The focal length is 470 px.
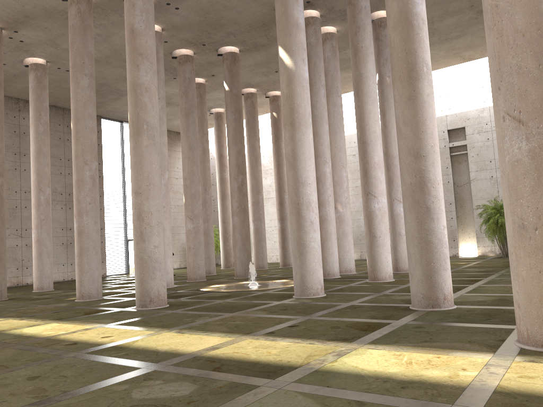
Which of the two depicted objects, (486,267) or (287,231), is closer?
(486,267)

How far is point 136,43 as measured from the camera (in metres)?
12.5

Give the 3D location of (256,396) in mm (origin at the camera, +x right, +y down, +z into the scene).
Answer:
(-146, 1870, 4550)

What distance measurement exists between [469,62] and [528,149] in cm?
2397

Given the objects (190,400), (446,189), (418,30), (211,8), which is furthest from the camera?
(446,189)

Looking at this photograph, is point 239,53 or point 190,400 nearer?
point 190,400

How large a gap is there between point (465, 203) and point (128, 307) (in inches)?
818

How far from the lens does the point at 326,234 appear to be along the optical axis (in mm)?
17885

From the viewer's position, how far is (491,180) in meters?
25.9

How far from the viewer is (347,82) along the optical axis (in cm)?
2750

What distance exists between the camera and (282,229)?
27.6 metres

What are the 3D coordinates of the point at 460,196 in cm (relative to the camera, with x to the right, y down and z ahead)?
(1086, -41, 2701)

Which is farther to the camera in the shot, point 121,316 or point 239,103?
point 239,103

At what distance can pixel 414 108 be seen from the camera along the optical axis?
30.5 ft

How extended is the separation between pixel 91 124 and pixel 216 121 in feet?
51.5

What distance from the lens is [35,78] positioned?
839 inches

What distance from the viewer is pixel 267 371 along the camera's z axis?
17.8 ft

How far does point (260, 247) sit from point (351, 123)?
10622 mm

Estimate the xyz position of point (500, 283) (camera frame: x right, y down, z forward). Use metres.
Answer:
(6.17, 2.15, 12.65)

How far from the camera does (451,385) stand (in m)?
4.51

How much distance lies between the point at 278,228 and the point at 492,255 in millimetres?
11966

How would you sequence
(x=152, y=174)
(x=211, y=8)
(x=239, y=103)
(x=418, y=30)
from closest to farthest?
(x=418, y=30)
(x=152, y=174)
(x=211, y=8)
(x=239, y=103)

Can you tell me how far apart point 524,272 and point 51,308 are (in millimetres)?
12370
